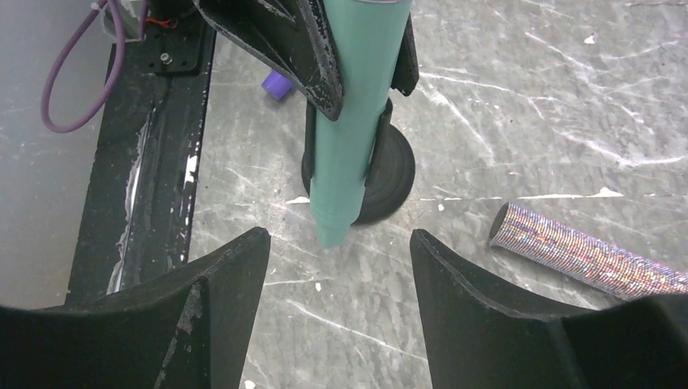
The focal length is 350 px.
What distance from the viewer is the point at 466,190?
354mm

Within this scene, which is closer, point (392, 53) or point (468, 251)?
point (392, 53)

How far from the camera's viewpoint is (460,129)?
0.372 m

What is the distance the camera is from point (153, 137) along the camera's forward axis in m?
0.394

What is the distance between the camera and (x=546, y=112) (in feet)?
1.215

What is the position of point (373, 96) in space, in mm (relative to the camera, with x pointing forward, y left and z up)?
(146, -10, 40)

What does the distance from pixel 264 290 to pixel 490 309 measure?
0.305 metres

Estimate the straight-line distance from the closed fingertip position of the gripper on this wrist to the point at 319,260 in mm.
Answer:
203

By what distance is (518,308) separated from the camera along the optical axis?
66 mm

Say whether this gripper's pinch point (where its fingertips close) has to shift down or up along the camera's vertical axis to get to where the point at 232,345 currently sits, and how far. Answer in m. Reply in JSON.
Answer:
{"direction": "down", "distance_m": 0.029}

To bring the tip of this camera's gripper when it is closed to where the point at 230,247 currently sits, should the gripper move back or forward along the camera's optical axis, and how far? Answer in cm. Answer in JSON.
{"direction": "back", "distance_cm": 3.2}

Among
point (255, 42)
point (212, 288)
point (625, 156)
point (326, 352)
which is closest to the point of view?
point (212, 288)

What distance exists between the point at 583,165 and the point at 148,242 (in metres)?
0.450

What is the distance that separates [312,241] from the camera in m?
0.350

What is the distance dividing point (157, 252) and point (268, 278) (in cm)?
12.0

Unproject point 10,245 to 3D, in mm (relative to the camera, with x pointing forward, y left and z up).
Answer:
(368, 359, -55)

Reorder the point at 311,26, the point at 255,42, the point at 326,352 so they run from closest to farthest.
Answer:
the point at 311,26 < the point at 255,42 < the point at 326,352

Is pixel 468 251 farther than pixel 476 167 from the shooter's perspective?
No

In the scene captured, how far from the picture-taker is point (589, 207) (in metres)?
0.340

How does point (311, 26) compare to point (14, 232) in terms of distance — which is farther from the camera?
point (14, 232)

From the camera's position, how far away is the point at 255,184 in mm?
371

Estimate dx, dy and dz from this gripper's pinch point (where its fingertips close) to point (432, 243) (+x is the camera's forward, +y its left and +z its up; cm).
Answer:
(-3.0, -3.3, 0.2)

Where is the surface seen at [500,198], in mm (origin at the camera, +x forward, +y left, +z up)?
(349, -149, -5)

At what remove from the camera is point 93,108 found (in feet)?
1.291

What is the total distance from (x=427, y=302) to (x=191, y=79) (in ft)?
1.316

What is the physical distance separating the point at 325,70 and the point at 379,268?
0.241m

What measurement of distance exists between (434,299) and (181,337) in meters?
0.070
